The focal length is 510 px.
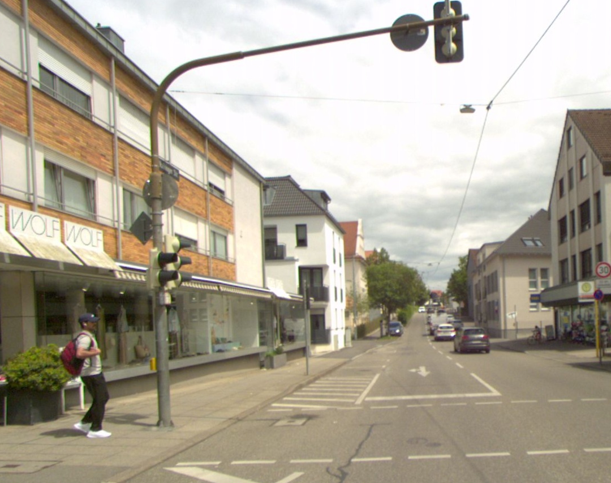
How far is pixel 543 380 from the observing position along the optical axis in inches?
527

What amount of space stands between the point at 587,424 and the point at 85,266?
9.18m

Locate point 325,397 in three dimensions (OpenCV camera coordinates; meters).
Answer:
(0.54, 3.95, 12.95)

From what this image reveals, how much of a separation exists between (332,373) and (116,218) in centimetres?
915

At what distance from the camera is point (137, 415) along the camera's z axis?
34.9 feet

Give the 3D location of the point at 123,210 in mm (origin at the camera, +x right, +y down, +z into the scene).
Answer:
(-5216, -787, 17740)

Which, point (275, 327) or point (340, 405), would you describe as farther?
point (275, 327)

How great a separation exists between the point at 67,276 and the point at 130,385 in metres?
3.58

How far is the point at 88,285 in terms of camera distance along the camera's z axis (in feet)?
39.2

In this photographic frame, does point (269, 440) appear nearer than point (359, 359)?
Yes

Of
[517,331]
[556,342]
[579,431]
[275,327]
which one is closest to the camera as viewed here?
[579,431]

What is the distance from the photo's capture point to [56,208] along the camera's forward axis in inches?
577

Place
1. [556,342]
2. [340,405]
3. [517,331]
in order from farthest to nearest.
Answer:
[517,331], [556,342], [340,405]

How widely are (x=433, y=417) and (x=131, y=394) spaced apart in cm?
736

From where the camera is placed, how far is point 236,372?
737 inches

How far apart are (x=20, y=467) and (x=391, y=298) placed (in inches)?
1882

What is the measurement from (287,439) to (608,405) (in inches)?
244

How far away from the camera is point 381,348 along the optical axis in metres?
39.3

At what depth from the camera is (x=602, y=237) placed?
2698 centimetres

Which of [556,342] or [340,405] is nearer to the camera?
[340,405]

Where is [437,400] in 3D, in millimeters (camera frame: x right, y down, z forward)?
(3011, 3568, 11040)

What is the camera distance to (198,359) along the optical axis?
16496 mm

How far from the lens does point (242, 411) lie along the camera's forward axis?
11.0 m
